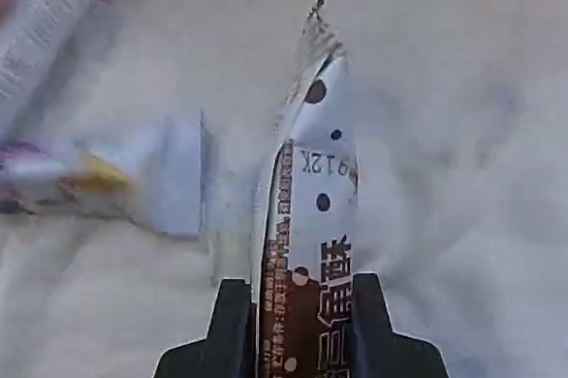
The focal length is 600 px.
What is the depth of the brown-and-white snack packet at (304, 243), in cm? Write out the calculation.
Real span ≈ 1.8 cm
Endpoints: (255, 241), (352, 245)
Span in the image = √((352 - 255)² + (245 - 241)²) = 97 px
Distance from the camera = focal length · real span / span in the image = 600 · 1.8 / 97 = 11.1 cm
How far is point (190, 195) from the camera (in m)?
0.15
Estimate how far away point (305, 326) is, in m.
0.10
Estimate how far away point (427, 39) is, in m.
0.14
